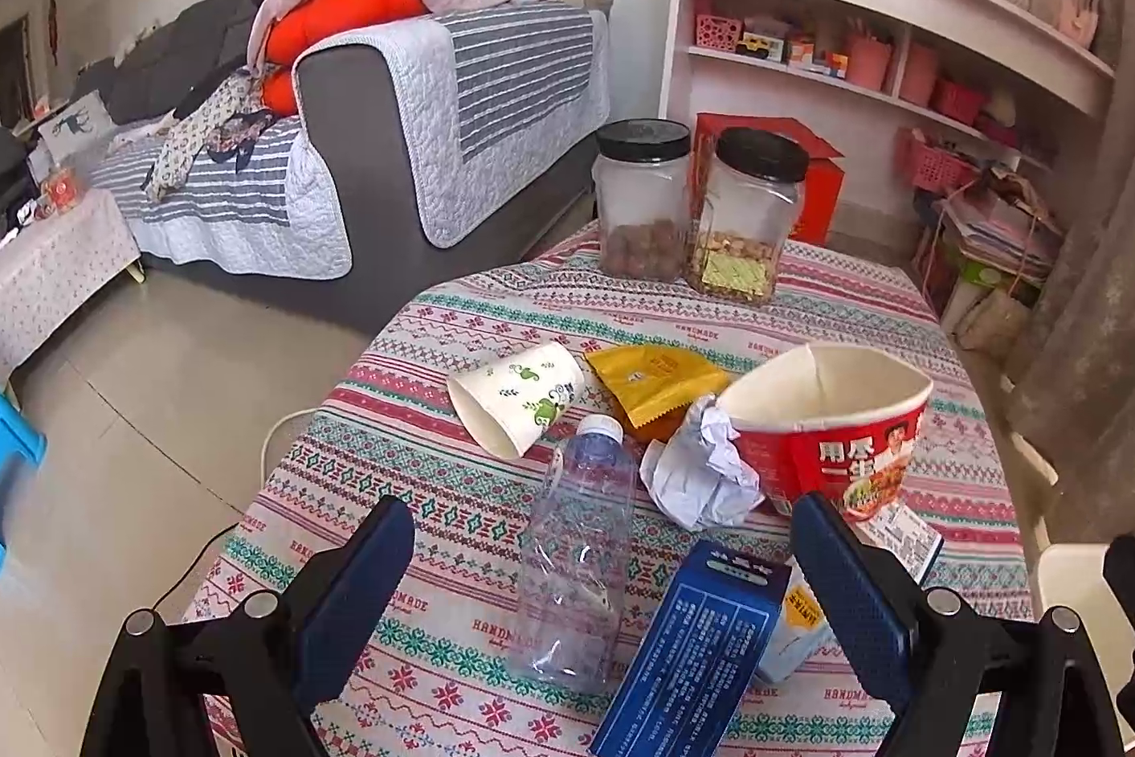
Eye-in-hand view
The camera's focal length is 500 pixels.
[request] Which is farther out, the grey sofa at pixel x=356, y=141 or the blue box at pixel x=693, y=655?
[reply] The grey sofa
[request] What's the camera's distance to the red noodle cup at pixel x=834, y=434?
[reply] 25.1 centimetres
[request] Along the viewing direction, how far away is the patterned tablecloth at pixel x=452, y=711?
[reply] 21.6 centimetres
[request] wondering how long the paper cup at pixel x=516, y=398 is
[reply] 10.1 centimetres
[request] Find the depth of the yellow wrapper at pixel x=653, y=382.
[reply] 35.7 centimetres
